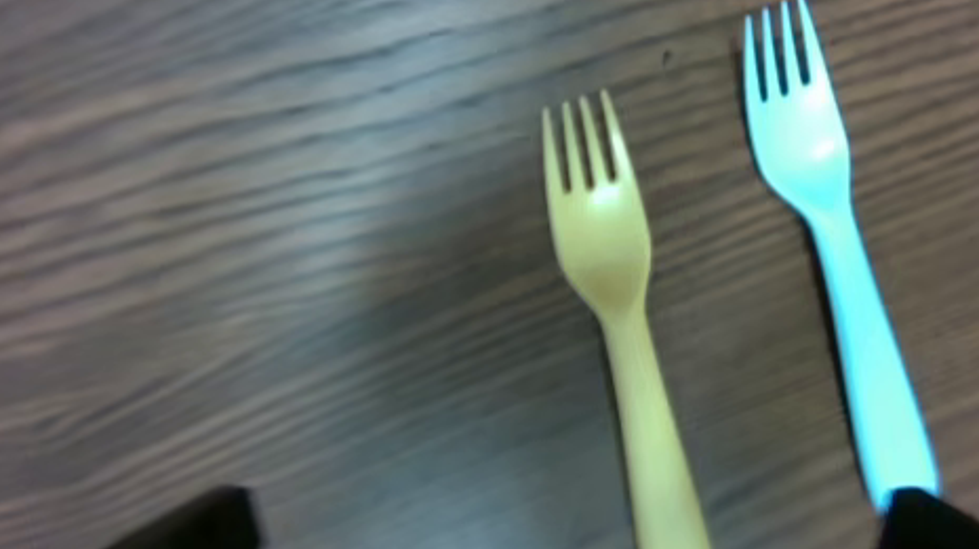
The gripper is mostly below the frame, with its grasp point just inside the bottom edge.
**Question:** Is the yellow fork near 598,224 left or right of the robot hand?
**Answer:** Right.

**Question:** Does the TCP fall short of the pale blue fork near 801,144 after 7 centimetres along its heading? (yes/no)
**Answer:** Yes.

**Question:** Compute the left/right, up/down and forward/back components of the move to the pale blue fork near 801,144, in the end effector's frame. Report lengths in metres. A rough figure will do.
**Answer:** Right by 0.06 metres, up by 0.03 metres and forward by 0.11 metres.

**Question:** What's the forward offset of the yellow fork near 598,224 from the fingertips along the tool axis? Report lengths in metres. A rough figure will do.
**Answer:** 0.10 metres.

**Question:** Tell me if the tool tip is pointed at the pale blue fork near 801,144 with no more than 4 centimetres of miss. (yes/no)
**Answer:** No.

